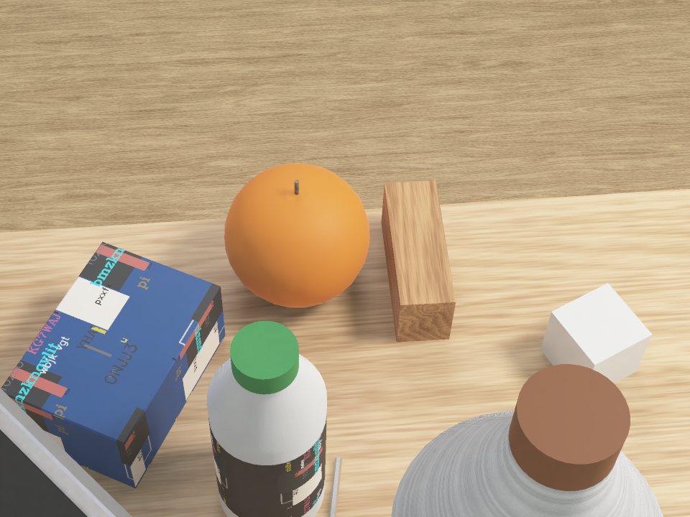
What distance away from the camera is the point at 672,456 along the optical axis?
663 mm

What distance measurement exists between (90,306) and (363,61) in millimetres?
1413

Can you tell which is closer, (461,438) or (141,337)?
(461,438)

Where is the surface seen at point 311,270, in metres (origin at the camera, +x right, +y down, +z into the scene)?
(-0.018, 0.006, 0.662)

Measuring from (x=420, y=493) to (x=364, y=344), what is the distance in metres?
0.32

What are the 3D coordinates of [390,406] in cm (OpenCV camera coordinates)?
(2.5, 8.2, 67.7)

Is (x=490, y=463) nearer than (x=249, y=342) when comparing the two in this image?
Yes

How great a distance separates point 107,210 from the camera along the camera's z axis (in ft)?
5.95

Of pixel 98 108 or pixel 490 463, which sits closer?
pixel 490 463

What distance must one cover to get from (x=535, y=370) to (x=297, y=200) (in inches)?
6.56

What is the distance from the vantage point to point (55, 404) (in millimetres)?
615

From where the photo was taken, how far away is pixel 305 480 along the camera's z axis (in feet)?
1.94

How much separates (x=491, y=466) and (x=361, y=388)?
33.9cm

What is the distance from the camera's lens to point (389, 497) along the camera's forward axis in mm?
645

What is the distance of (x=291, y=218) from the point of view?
2.161 feet

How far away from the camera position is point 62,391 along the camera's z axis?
619mm

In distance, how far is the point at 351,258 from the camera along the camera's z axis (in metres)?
0.67
